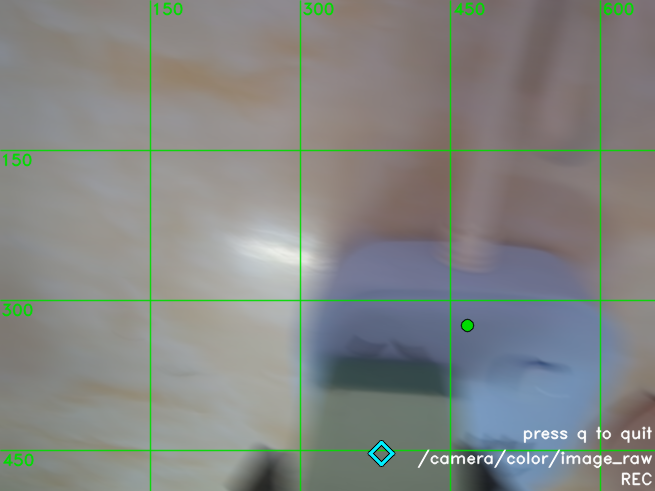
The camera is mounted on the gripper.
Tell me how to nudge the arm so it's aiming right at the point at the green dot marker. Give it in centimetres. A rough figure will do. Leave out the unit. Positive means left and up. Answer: [-3, +3]
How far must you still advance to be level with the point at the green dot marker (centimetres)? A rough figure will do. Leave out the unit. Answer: 2
